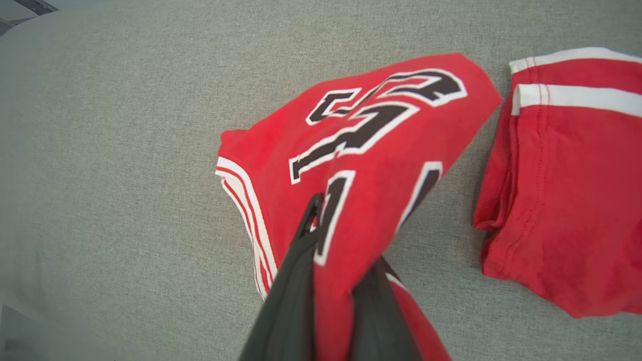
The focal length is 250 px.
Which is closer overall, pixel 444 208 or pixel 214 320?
pixel 444 208

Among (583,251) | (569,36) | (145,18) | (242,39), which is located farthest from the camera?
(145,18)

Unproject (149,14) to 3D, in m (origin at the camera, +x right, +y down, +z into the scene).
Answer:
(-0.217, -0.210, 0.301)

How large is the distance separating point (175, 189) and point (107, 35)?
24.3 cm

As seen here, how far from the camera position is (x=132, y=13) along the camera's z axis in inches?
12.14

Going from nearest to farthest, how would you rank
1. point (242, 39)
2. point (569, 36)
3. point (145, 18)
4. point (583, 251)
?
point (583, 251) → point (569, 36) → point (242, 39) → point (145, 18)

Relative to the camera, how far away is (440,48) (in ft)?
0.712

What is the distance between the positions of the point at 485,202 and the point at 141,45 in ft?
1.309

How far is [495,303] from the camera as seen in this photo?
0.191 m

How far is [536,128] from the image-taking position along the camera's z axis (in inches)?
6.27

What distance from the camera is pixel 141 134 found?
0.274 m

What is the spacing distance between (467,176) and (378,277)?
17.1cm

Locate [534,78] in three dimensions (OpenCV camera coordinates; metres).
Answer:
(0.157, -0.075, 0.177)

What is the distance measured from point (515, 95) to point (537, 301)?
158 millimetres

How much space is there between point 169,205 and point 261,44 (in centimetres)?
19.4

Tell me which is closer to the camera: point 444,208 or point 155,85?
point 444,208

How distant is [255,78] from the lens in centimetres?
24.9

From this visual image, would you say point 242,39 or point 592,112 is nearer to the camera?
point 592,112

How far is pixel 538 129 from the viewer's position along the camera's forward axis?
0.521 feet

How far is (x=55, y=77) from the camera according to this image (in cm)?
32.6

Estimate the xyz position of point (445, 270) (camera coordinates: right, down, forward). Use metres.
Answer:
(0.101, 0.073, 0.200)

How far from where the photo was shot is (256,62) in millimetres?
252

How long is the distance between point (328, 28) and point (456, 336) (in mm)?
299
